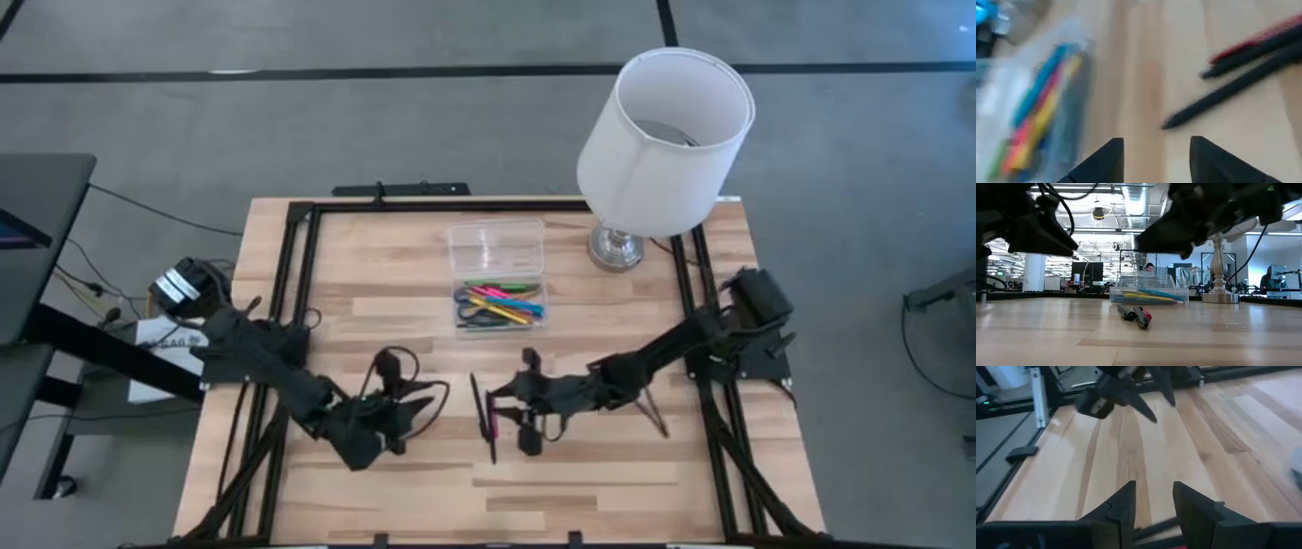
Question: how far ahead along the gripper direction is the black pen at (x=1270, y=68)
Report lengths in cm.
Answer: Measured along the approach axis, the fingertips are short of the black pen at (x=1270, y=68) by 10 centimetres.

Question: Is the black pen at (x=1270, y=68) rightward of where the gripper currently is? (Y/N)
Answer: Y

